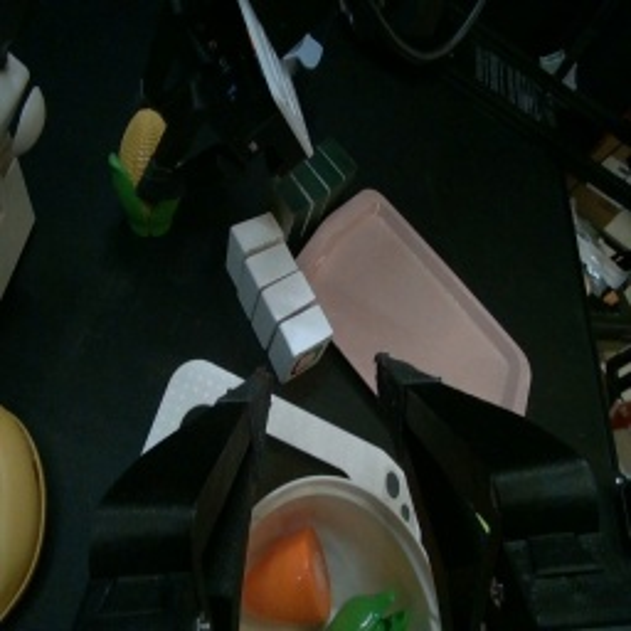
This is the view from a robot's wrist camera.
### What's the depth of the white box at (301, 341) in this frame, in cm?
approx. 25.2 cm

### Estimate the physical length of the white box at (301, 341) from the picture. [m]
approx. 0.047 m

